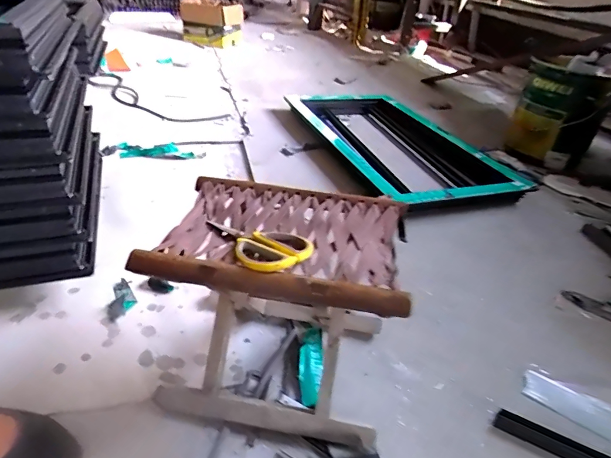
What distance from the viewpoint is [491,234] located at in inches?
38.90

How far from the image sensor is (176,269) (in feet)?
1.499

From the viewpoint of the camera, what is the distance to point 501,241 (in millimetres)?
964

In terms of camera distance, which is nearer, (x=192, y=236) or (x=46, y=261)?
(x=192, y=236)

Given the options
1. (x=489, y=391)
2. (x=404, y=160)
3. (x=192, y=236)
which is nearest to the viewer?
(x=192, y=236)

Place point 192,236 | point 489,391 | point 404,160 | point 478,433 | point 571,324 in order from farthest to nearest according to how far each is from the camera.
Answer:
point 404,160
point 571,324
point 489,391
point 478,433
point 192,236

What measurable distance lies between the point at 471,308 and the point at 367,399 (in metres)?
0.315

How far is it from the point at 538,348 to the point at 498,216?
1.432ft

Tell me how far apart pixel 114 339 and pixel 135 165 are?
2.450 feet

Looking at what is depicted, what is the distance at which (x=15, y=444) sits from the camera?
20.46 inches

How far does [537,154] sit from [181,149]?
4.138 ft

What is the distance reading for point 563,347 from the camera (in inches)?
30.16

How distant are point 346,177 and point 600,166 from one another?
0.973 metres

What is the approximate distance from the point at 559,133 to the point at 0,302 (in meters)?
1.655

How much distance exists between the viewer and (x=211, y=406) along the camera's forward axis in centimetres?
59.8

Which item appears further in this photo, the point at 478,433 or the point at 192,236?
the point at 478,433

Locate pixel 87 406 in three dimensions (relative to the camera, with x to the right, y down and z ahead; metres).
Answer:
(-0.314, 0.255, 0.598)

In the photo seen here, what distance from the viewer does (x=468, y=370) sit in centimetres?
69.7

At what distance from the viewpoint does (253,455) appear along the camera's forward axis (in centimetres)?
56.1

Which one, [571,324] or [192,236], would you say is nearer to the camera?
[192,236]

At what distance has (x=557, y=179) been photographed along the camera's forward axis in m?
1.378

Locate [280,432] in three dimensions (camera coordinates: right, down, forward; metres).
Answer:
(-0.035, 0.286, 0.583)

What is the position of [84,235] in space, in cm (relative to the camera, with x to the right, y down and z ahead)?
(-37.4, 1.0, 70.3)
